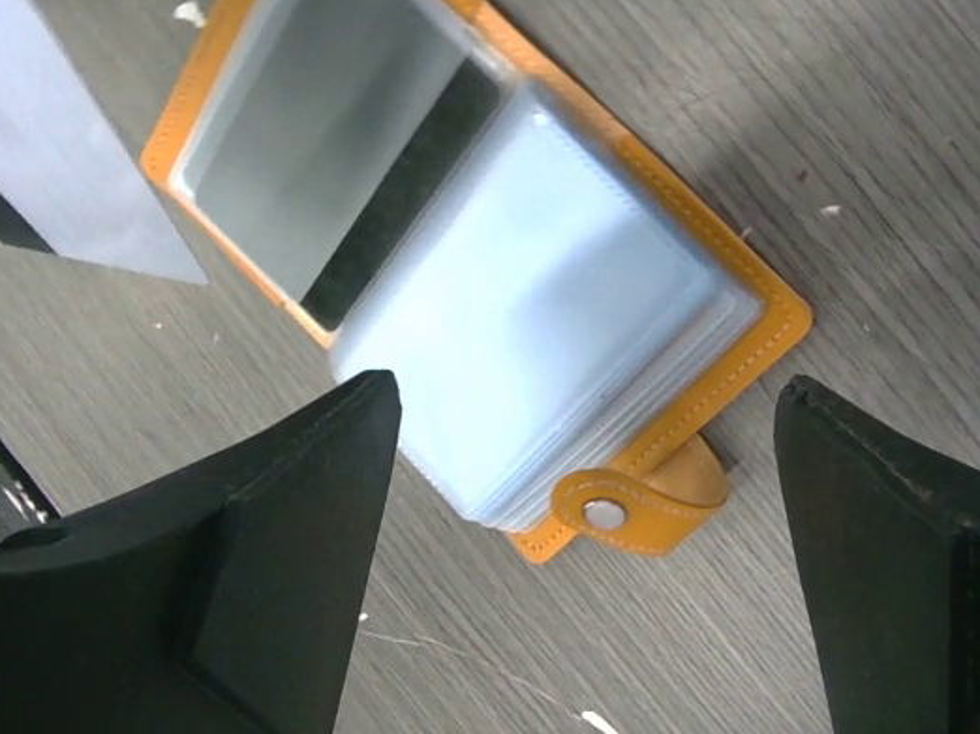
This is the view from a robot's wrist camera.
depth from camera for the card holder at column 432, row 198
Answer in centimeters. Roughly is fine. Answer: Around 19 centimeters
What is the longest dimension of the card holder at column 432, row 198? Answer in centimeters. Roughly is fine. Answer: Around 17 centimeters
